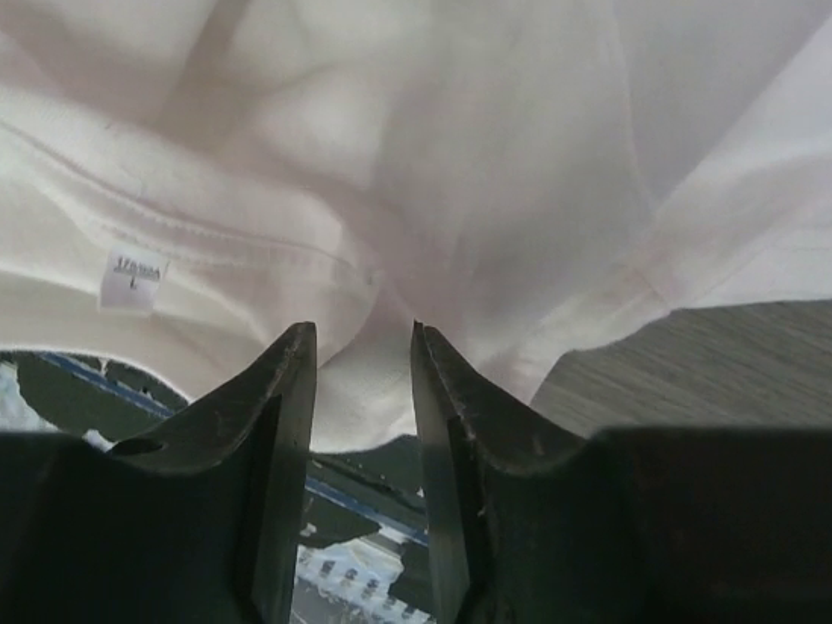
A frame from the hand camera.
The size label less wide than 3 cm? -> yes
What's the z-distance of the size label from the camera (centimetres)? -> approximately 14.5 cm
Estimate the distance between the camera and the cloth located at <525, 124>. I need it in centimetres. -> approximately 15.2 cm
